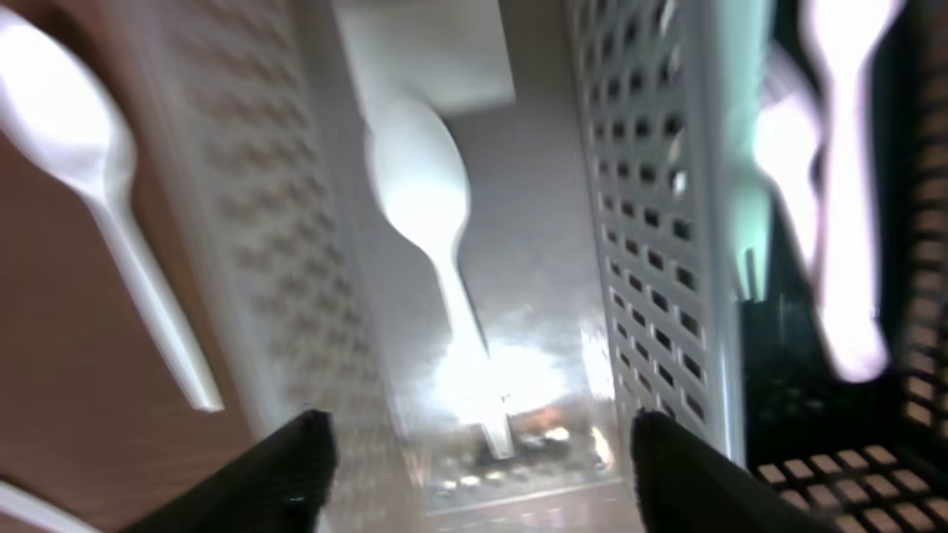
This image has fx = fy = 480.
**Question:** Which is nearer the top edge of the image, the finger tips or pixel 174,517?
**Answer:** the finger tips

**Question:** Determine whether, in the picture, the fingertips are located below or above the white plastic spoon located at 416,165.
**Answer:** below

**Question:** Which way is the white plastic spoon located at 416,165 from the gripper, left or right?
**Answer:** left

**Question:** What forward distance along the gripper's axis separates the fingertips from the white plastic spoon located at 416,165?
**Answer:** ~12.2 cm

